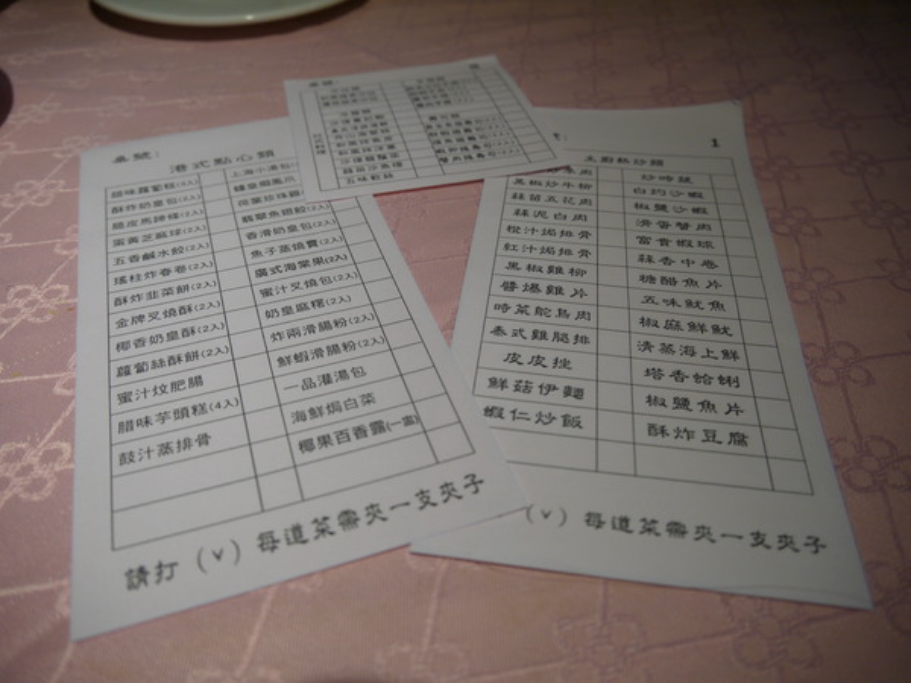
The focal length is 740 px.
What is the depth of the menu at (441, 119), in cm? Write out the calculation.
Endpoints: (295, 156), (547, 126)
Actual span ≈ 10.7 cm
Apparent span = √((547 − 295)² + (156 − 126)²) = 254 px
Depth = focal length × actual span / apparent span = 740 × 10.7 / 254 = 31.2 cm
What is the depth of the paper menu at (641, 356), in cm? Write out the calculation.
Endpoints: (650, 110), (650, 583)
Actual span ≈ 15.2 cm
Apparent span = 583 − 110 = 473 px
Depth = focal length × actual span / apparent span = 740 × 15.2 / 473 = 23.8 cm
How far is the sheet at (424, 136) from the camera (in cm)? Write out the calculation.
Endpoints: (296, 156), (546, 125)
Actual span ≈ 10.6 cm
Apparent span = √((546 − 296)² + (156 − 125)²) = 252 px
Depth = focal length × actual span / apparent span = 740 × 10.6 / 252 = 31.1 cm
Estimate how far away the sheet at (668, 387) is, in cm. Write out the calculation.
Endpoints: (646, 109), (646, 583)
Actual span ≈ 15.2 cm
Apparent span = 583 − 109 = 474 px
Depth = focal length × actual span / apparent span = 740 × 15.2 / 474 = 23.7 cm
